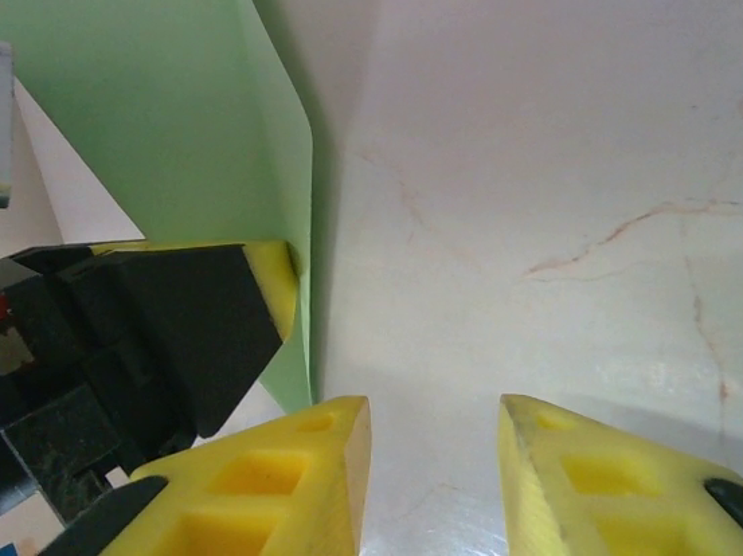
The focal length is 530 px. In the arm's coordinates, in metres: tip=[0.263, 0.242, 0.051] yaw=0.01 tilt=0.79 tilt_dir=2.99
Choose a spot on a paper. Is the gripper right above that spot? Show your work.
Paper: pixel (231, 159)
Where the gripper would land: (558, 340)
Gap right in the picture ~ -0.139 m
Gap up in the picture ~ 0.022 m
Picture right, in the arm's axes = (cos(yaw), sin(yaw)) = (cos(0.01), sin(0.01)) = (1.000, 0.010)
Picture up, in the arm's axes = (-sin(yaw), cos(yaw)) = (-0.010, 1.000)
Move = gap right * picture right + gap up * picture up = -0.139 * (1.000, 0.010) + 0.022 * (-0.010, 1.000) = (-0.139, 0.021) m
New position = tip + move = (0.263, 0.242) + (-0.139, 0.021) = (0.124, 0.263) m
Length of the move = sqrt((-0.139)**2 + 0.021**2) = 0.141 m
Lined up (within 0.02 m)? 0.141 >= 0.02, so no
